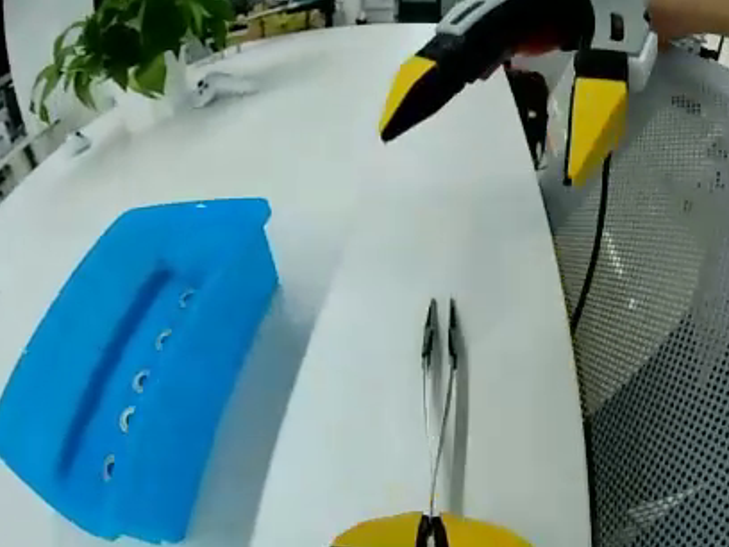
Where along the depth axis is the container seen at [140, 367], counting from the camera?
about 0.183 metres
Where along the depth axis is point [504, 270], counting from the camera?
about 0.207 metres
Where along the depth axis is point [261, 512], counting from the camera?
about 0.125 metres
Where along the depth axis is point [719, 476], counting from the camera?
about 0.082 metres
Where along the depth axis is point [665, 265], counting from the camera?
about 0.158 metres
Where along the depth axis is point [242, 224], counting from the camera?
about 0.196 metres
